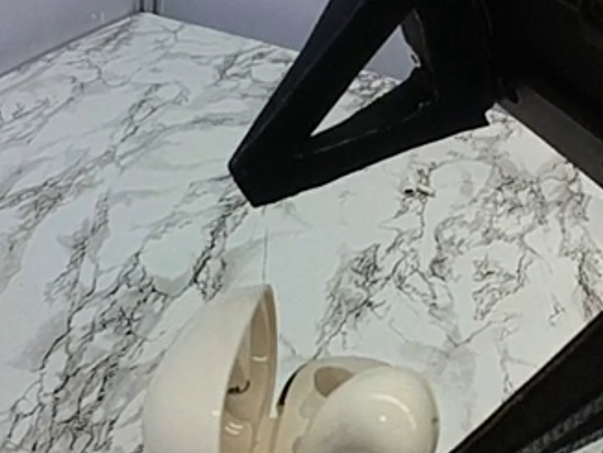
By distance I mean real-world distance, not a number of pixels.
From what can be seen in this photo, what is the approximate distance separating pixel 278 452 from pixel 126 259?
38.2 centimetres

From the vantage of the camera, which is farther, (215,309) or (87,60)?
(87,60)

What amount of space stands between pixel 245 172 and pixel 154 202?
0.378 meters

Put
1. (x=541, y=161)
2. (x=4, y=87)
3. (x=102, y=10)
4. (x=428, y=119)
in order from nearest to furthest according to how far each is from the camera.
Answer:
1. (x=428, y=119)
2. (x=541, y=161)
3. (x=4, y=87)
4. (x=102, y=10)

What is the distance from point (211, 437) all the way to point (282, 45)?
818mm

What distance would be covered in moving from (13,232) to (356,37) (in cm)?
40.7

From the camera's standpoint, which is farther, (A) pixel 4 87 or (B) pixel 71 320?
(A) pixel 4 87

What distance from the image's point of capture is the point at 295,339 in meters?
0.401

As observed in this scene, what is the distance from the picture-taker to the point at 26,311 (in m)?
0.397

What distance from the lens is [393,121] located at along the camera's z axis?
0.513 feet

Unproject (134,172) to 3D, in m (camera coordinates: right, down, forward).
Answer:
(-0.147, -0.046, 0.534)

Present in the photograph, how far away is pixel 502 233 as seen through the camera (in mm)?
505

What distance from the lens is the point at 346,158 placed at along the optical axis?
0.153 m

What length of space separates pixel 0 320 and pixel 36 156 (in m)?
0.205

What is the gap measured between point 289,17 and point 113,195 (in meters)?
0.421

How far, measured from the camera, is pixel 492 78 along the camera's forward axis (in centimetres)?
16.1

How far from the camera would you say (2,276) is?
1.377 feet

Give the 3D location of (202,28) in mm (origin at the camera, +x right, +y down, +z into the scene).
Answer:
(-135, -265, 807)

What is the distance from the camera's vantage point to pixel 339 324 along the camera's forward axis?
415 mm

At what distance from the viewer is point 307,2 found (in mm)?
787

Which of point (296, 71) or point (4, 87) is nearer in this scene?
point (296, 71)

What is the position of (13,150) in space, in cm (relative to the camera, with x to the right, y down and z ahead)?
(-27.3, -7.0, 54.9)

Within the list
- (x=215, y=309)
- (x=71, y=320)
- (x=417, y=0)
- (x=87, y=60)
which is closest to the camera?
(x=215, y=309)
